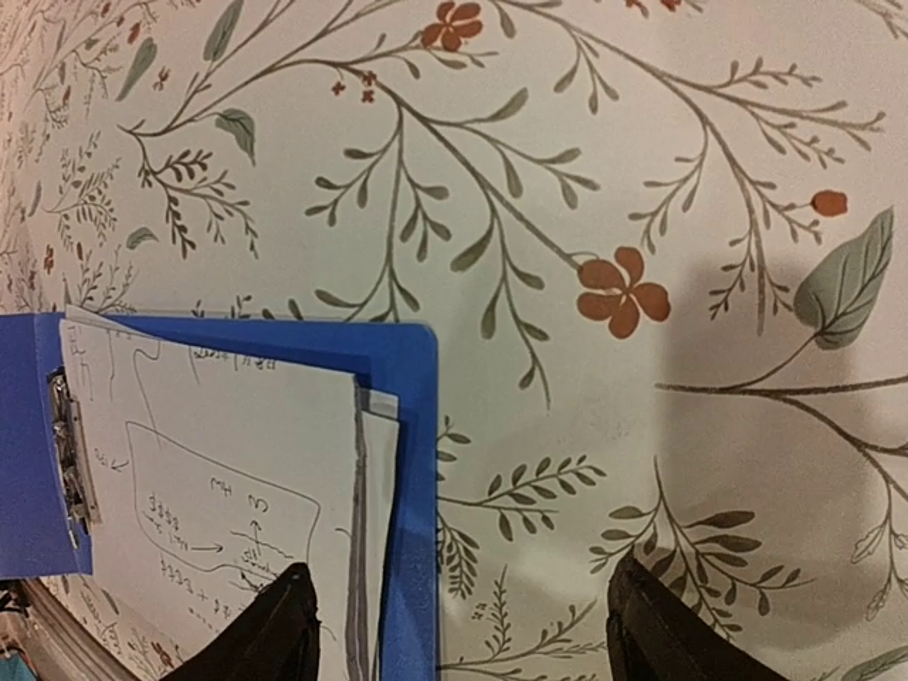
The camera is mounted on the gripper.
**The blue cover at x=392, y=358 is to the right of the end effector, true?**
no

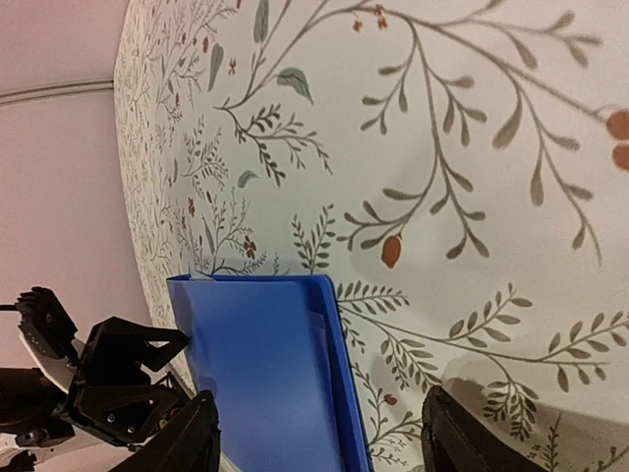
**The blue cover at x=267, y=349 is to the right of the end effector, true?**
no

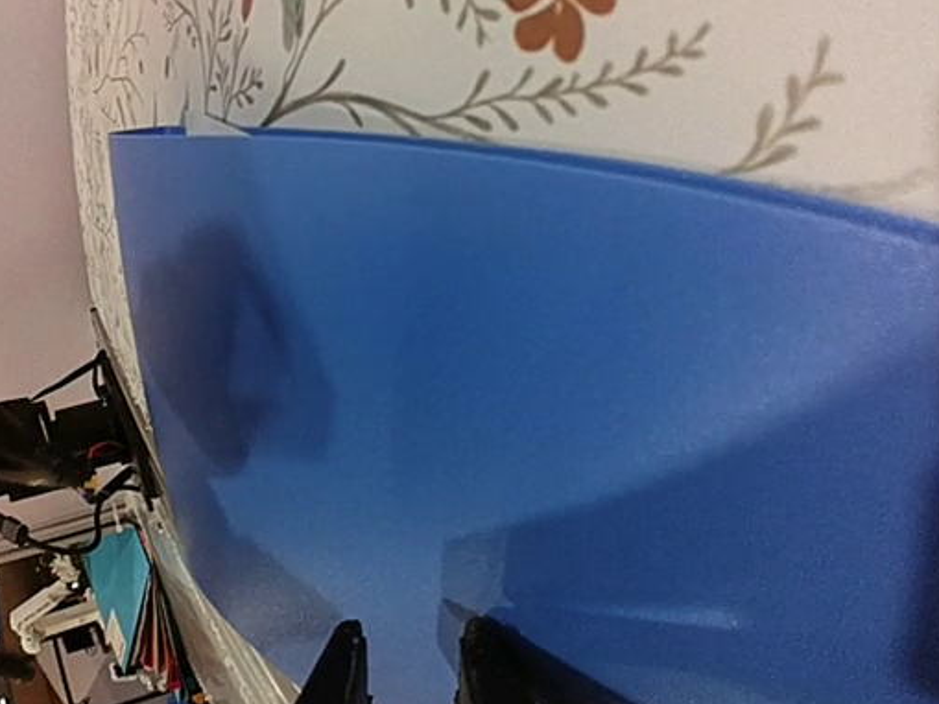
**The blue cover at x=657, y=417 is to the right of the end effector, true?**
yes

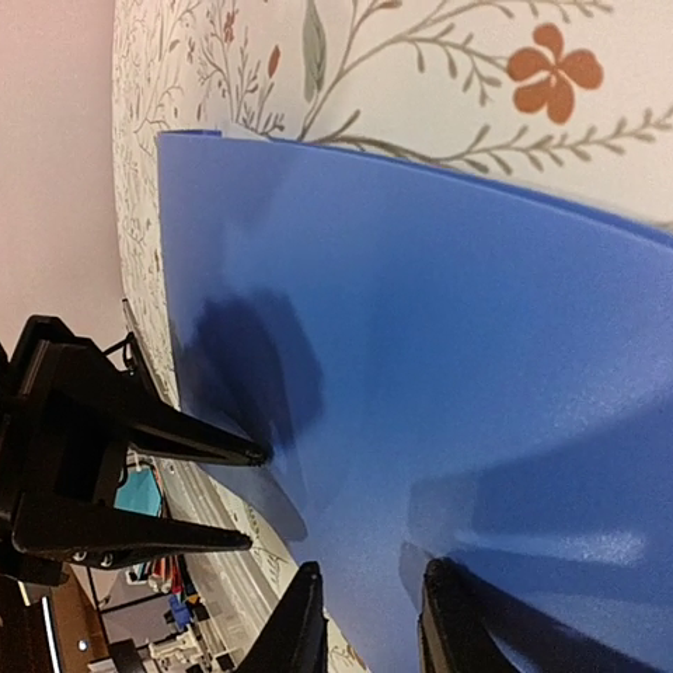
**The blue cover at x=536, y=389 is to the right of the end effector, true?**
yes

